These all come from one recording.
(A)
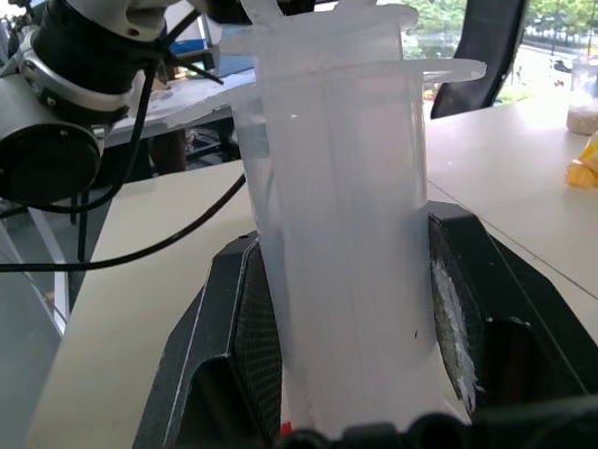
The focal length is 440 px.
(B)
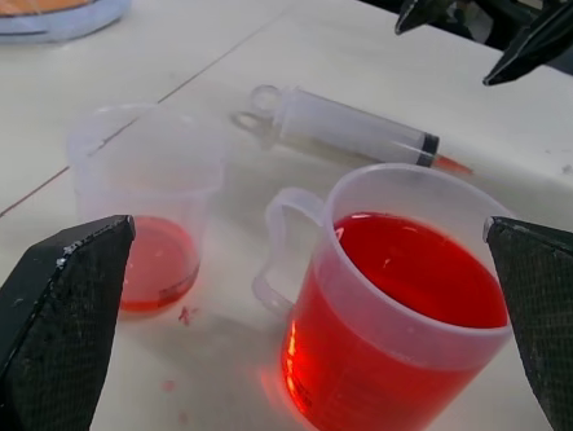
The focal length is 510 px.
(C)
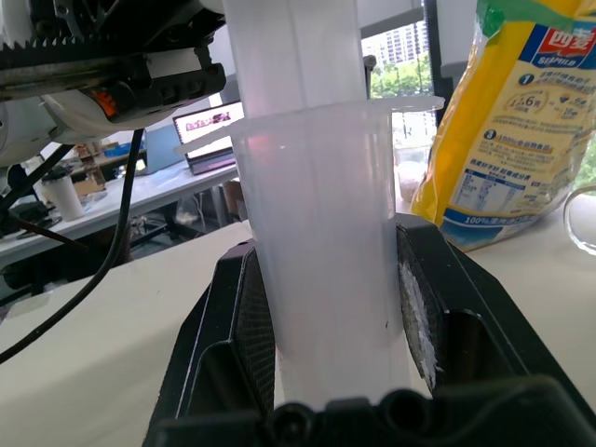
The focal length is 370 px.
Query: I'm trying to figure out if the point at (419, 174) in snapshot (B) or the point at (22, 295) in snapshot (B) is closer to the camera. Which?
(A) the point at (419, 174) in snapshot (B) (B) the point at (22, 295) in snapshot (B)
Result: B
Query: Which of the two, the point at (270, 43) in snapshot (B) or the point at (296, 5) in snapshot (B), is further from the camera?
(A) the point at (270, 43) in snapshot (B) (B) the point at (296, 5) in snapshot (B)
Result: B
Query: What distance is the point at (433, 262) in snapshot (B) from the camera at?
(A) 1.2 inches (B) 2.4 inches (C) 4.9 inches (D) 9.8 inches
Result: D
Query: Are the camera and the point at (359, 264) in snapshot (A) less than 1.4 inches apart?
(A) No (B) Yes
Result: A
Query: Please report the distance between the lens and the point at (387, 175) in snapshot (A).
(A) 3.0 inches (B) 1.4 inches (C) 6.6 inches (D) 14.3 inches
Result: A
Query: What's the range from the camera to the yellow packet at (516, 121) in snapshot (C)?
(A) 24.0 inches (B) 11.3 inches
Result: B
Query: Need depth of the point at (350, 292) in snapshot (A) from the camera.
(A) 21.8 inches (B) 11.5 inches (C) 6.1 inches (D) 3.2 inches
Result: D
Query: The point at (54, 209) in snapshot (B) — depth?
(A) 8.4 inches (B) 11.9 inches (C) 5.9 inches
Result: B
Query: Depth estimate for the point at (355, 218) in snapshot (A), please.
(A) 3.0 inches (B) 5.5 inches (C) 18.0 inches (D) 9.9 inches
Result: A
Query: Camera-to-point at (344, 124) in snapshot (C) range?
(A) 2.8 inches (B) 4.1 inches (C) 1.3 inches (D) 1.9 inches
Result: A
